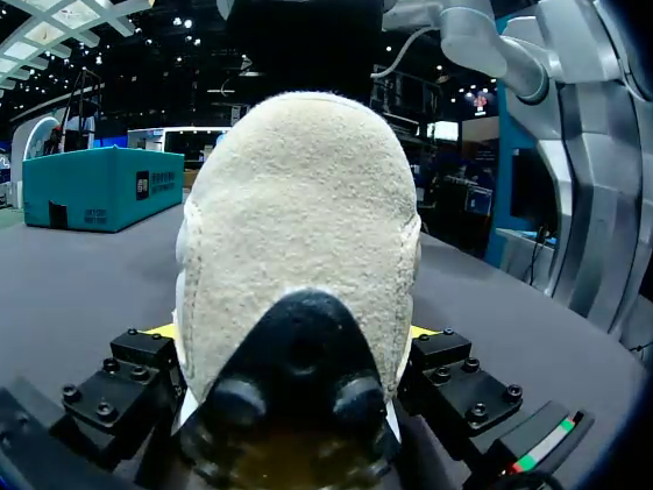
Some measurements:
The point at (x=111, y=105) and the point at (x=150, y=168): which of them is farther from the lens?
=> point at (x=111, y=105)
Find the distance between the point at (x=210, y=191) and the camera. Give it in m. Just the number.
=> 0.06
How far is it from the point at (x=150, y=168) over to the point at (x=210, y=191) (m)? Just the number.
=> 0.48
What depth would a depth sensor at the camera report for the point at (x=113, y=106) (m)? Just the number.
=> 3.15
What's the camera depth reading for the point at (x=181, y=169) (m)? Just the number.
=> 0.57
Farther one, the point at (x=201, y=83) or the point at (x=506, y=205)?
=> point at (x=201, y=83)
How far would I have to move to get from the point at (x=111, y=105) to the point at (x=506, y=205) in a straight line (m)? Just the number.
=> 6.84
